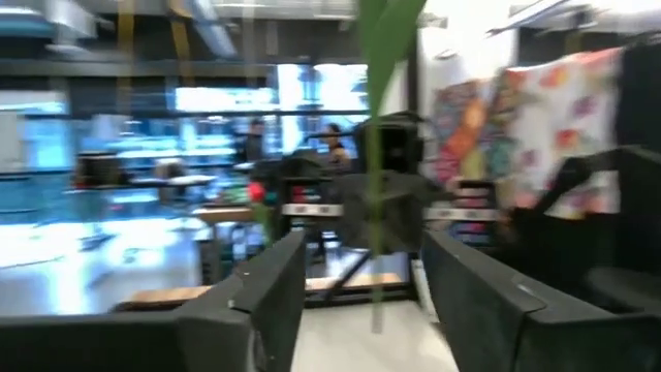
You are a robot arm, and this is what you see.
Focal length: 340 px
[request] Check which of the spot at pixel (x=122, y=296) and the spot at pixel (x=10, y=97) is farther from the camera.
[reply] spot at pixel (x=10, y=97)
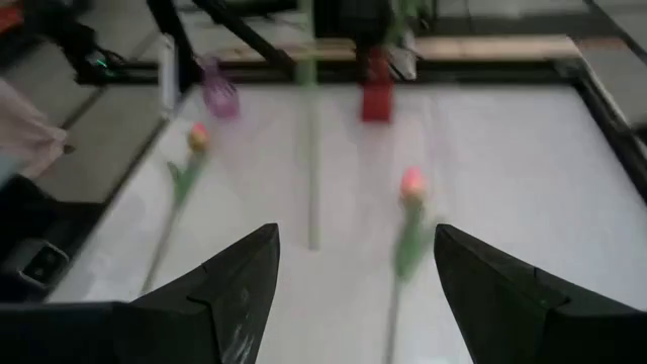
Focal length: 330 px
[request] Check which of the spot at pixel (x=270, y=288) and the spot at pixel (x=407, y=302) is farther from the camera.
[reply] spot at pixel (x=407, y=302)
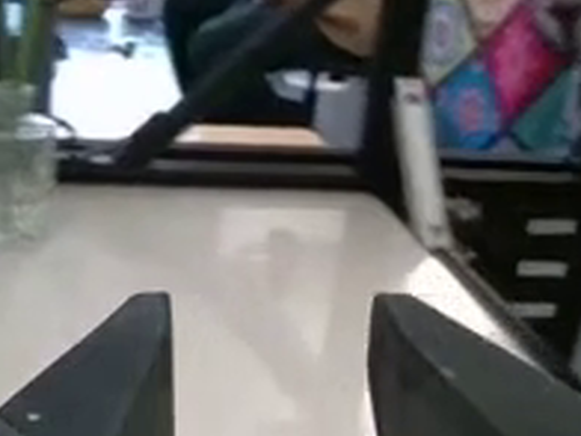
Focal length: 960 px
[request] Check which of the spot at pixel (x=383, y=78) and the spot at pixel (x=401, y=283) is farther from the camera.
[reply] spot at pixel (x=383, y=78)
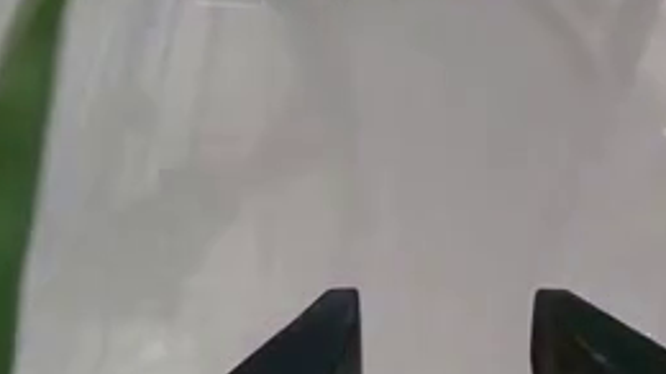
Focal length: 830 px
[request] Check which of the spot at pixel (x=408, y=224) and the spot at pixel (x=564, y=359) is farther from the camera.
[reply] spot at pixel (x=408, y=224)
